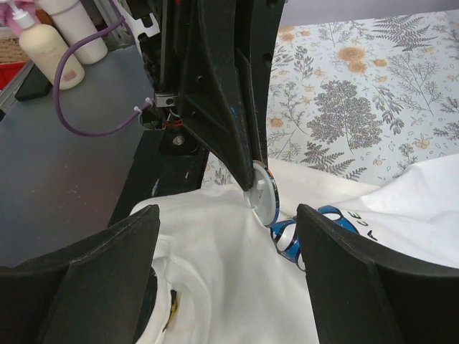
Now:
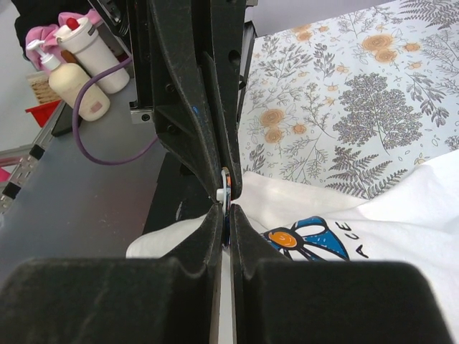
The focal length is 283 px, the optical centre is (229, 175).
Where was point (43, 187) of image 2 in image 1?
[3, 152]
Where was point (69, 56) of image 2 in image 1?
[45, 17]
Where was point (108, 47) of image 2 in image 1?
[88, 14]
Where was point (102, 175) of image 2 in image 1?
[73, 146]
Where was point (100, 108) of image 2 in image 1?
[74, 77]
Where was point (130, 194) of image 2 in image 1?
[103, 168]
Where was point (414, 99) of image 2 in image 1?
[377, 108]
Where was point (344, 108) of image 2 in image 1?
[318, 108]
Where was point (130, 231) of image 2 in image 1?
[103, 203]
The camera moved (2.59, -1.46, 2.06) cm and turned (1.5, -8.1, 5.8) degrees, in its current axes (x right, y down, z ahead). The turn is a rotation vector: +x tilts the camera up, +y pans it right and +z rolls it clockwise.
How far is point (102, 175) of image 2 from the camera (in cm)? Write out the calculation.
Match in image 1: (73, 146)
Lens distortion: small
Without the rotation = (73, 146) rotated by (-1.5, 8.1, -5.8) degrees = (120, 168)
Disparity in x = 120 - 102 = 18 px
Pixels from centre = 120 - 229 = -109 px
Depth = (focal length · move right - pixels from centre · move ahead) / disparity = (283 · 2.59 - (-109) · 2.06) / 18 = (732.97 - (-224.54)) / 18 = 957.51 / 18 = 53.2 cm
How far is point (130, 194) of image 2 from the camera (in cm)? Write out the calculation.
Match in image 1: (103, 168)
Lens distortion: small
Without the rotation = (103, 168) rotated by (-1.5, 8.1, -5.8) degrees = (149, 186)
Disparity in x = 149 - 130 = 19 px
Pixels from centre = 149 - 229 = -80 px
Depth = (focal length · move right - pixels from centre · move ahead) / disparity = (283 · 2.59 - (-80) · 2.06) / 19 = (732.97 - (-164.8)) / 19 = 897.77 / 19 = 47.3 cm
